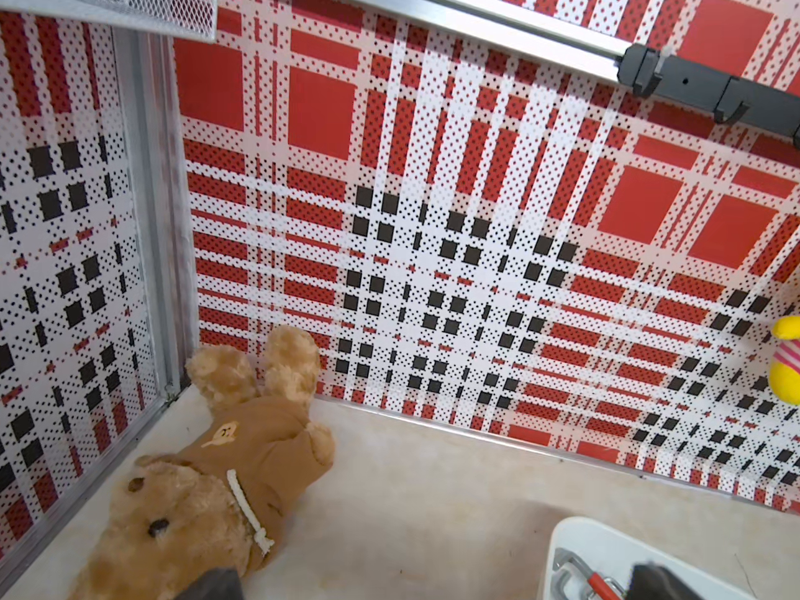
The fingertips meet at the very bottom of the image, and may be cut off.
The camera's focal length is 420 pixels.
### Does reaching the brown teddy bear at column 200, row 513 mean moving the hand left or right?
left

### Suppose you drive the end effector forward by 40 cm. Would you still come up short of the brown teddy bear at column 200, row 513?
no

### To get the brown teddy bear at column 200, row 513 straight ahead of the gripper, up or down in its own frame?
down

